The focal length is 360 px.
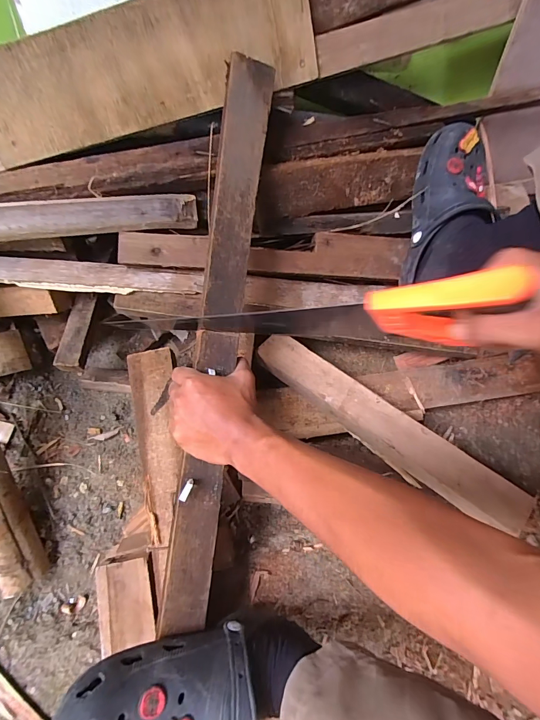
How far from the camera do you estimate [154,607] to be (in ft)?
1.336

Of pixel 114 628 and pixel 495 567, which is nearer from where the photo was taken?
pixel 495 567

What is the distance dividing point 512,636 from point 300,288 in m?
0.475

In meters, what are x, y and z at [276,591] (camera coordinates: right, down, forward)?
(0.009, 0.318, 0.478)

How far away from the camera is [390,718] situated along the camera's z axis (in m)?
0.232

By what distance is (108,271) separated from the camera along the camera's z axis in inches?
19.94

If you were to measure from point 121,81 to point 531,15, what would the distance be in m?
0.553

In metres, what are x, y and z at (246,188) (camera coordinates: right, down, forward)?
(-0.029, -0.205, 0.438)

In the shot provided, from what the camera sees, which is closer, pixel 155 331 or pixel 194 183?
pixel 194 183

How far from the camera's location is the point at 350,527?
0.759ft

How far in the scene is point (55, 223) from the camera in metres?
0.473

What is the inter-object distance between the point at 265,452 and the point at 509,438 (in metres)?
0.452

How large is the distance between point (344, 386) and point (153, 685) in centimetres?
38.0

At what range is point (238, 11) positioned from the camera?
45.1 cm

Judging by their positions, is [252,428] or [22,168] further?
[22,168]

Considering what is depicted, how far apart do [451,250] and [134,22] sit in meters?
0.473

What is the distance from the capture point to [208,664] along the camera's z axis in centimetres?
31.5

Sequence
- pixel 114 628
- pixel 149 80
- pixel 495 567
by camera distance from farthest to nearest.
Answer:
pixel 149 80 > pixel 114 628 > pixel 495 567

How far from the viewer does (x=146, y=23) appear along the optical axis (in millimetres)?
441

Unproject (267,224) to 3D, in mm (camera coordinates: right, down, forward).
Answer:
(-4, -193, 523)

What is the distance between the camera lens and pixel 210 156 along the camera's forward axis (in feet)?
1.632

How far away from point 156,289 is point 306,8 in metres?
0.401

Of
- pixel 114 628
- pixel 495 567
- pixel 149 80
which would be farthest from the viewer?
pixel 149 80
